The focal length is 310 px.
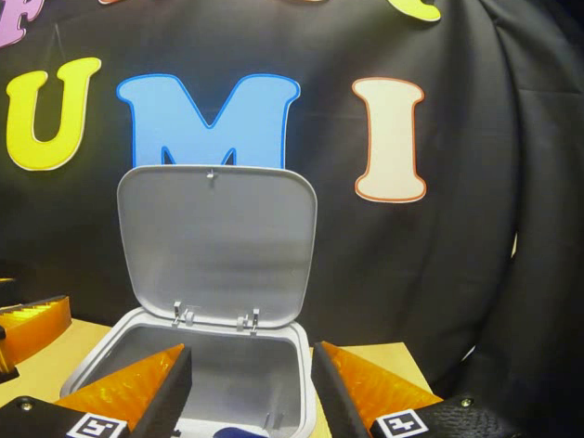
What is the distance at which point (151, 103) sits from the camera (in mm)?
472

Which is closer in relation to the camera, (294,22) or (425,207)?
(294,22)

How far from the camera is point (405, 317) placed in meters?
0.66

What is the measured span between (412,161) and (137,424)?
624mm

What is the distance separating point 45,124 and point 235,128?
0.43 metres

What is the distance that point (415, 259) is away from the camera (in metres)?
0.62

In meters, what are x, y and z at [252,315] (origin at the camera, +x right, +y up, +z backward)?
(-0.040, -0.116, -0.299)

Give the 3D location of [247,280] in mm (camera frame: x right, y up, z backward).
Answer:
(-43, -69, -284)

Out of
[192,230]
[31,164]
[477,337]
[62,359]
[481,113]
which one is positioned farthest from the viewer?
[477,337]

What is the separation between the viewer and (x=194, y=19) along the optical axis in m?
0.44

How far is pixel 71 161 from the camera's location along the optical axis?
1.547ft

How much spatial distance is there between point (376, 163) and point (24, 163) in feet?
2.51

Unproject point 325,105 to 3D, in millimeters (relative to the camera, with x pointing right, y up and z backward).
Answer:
(68, 243, -524)

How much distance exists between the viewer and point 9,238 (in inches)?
19.00

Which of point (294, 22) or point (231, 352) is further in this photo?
point (294, 22)

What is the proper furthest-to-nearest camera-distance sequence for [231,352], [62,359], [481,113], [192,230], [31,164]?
1. [481,113]
2. [31,164]
3. [62,359]
4. [231,352]
5. [192,230]

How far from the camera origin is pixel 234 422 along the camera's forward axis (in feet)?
1.17

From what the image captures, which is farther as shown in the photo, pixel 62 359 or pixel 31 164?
pixel 31 164

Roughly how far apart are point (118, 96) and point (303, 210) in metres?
0.47

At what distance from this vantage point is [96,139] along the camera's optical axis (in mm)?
471

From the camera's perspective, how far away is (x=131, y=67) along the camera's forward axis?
1.475 ft

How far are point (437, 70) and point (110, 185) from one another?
0.75m

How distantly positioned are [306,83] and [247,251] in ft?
1.34
